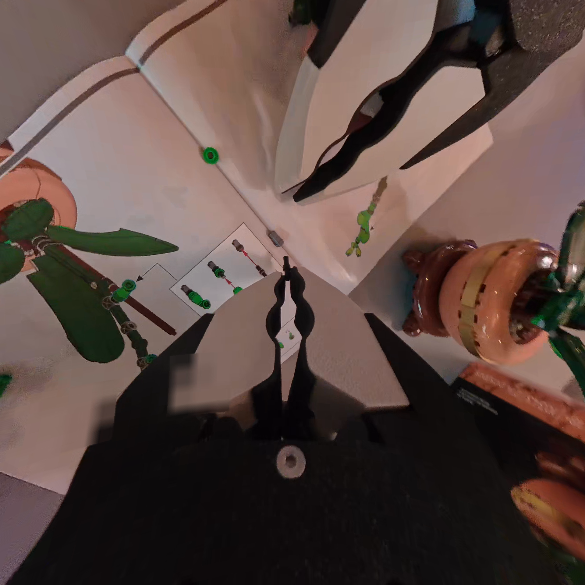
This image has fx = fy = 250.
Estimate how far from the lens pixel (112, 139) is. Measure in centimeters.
Depth: 11.8 centimeters.
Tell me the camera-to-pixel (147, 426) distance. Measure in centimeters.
I'd say 5.9 centimeters.
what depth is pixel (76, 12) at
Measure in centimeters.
About 10.5 centimeters.
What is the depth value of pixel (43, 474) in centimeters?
Roughly 13.7 centimeters from the viewpoint.
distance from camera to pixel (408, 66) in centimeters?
The camera is 9.2 centimeters from pixel (408, 66).
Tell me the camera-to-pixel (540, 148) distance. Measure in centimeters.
Roughly 23.1 centimeters from the viewpoint.
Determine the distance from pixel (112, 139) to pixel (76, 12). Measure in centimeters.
About 4.9 centimeters, straight-line.
